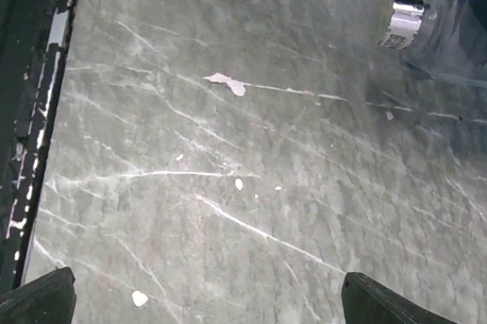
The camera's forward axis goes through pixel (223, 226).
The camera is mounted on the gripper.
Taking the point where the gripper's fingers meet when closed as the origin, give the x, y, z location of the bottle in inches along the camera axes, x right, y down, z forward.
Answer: (5.8, -5.9, 6.0)
